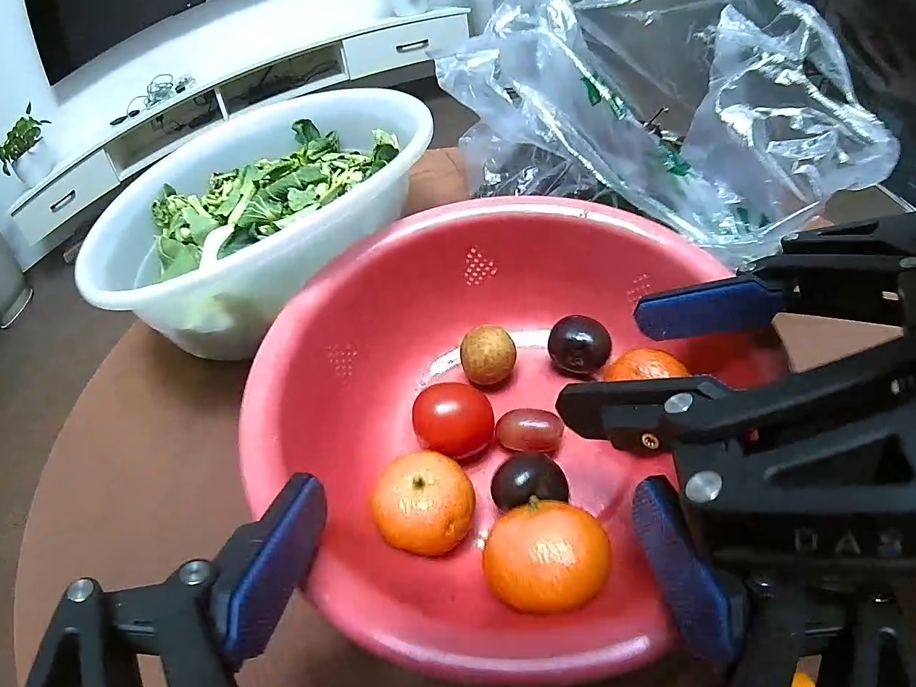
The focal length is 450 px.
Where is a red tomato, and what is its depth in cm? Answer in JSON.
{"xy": [454, 421], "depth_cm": 16.6}
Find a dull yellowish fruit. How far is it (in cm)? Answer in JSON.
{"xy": [485, 349], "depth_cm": 19.1}
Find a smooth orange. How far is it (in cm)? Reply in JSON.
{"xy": [546, 555], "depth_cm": 11.7}
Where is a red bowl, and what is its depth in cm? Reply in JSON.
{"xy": [377, 326], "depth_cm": 19.5}
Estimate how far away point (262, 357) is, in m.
0.153
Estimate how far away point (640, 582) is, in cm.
11.6
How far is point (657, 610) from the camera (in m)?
0.092
